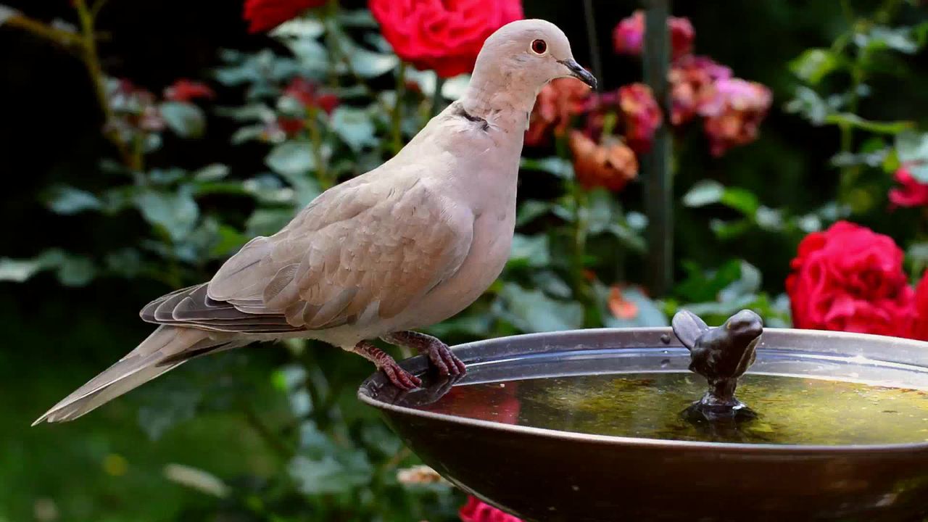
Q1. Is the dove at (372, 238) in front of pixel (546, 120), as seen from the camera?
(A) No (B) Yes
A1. (B)

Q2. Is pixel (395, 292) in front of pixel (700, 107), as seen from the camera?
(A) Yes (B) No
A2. (A)

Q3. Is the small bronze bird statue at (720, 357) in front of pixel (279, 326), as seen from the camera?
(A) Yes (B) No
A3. (A)

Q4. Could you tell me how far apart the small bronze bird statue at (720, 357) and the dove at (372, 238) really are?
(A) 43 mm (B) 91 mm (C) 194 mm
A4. (C)

